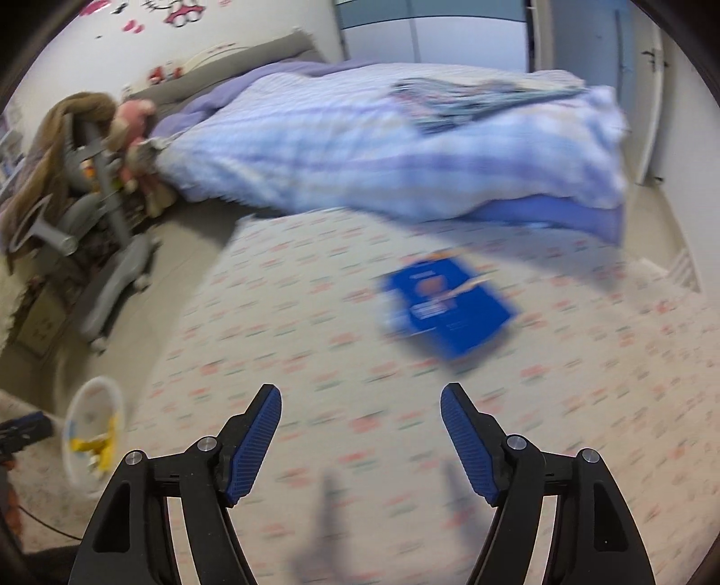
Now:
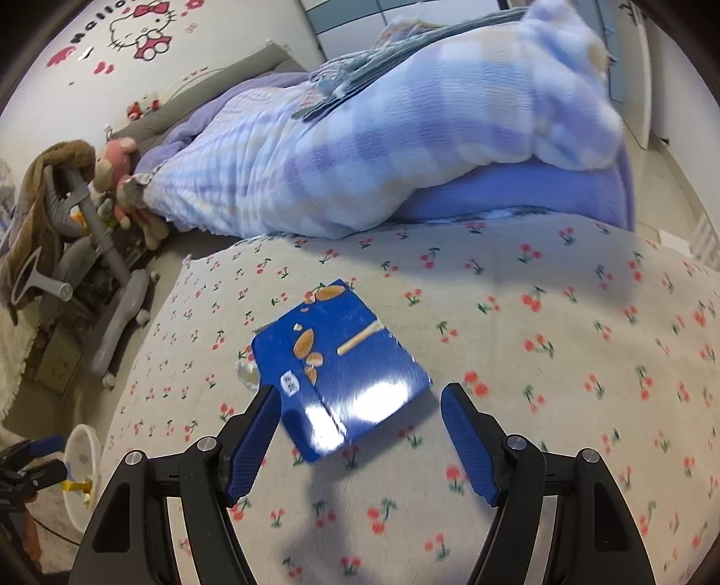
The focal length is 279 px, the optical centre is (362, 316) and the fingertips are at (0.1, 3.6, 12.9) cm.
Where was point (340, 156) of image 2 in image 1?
[461, 166]
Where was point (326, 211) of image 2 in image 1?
[429, 199]
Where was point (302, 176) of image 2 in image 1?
[419, 170]
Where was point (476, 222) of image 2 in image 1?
[522, 228]
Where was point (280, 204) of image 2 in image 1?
[387, 186]
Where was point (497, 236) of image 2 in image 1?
[536, 238]
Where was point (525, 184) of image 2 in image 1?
[559, 210]
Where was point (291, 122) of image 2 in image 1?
[388, 121]
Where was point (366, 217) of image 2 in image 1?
[457, 210]
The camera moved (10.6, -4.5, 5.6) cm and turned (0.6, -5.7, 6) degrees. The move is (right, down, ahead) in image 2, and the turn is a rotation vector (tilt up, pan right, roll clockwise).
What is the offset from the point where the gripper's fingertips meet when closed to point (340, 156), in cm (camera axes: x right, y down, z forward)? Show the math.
Same point in image 1: (461, 166)
Lens distortion: too large to triangulate
Depth ≈ 14.5 cm
Right of the camera ≈ -1.3 cm
Down from the camera ≈ -9.5 cm
Offset = (right, down, depth) − fingertips = (-1.3, -9.5, 14.5) − (0.1, 3.6, 12.9) = (-1.4, -13.1, 1.6) cm
Between the fingers? no
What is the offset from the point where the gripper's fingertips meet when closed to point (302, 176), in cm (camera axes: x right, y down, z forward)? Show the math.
Same point in image 1: (419, 170)
Lens distortion: too large to triangulate
Depth ≈ 17.4 cm
Right of the camera ≈ -4.2 cm
Down from the camera ≈ -9.9 cm
Offset = (right, down, depth) − fingertips = (-4.2, -9.9, 17.4) − (0.1, 3.6, 12.9) = (-4.3, -13.5, 4.5) cm
Between the fingers? no
